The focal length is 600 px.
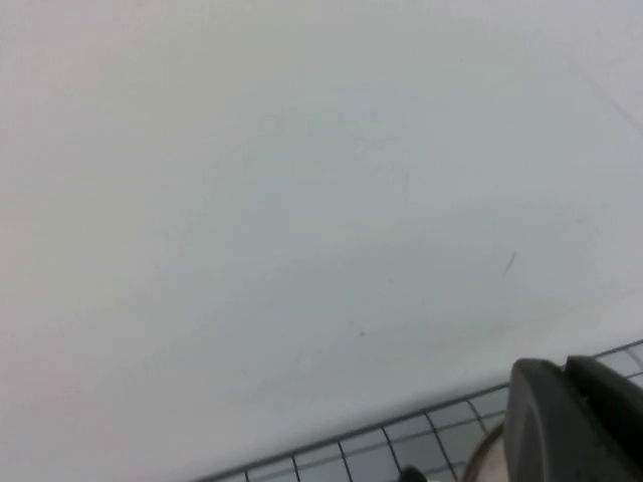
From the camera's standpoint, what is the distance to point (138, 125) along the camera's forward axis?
0.375 meters

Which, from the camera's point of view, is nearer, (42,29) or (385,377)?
(42,29)

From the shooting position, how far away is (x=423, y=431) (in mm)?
631

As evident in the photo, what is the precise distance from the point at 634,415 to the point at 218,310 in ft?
1.390

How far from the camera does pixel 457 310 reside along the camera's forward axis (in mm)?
563

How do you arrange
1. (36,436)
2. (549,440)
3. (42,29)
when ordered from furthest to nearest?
(36,436), (42,29), (549,440)

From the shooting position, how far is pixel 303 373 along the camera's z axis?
563 mm

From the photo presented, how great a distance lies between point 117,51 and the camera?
1.128 feet

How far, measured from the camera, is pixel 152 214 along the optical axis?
1.380ft

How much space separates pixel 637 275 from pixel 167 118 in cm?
47.0

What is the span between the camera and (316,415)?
603 millimetres

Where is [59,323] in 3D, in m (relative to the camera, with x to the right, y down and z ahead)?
(-0.194, 0.056, 0.460)

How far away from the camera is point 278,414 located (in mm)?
588

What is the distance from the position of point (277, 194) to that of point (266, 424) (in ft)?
0.857

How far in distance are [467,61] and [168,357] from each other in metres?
0.328

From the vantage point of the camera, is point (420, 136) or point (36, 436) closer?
point (420, 136)

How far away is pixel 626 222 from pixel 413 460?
30.3cm

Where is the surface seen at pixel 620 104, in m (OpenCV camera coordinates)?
(0.231, -0.111, 0.467)

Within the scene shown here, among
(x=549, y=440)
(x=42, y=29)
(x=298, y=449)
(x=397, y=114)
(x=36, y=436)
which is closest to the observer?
(x=549, y=440)

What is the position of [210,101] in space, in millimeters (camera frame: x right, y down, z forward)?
(-66, -92, 377)

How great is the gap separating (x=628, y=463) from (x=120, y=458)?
0.564m

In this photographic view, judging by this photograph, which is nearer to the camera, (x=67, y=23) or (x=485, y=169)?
(x=67, y=23)

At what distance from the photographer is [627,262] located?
0.579 metres
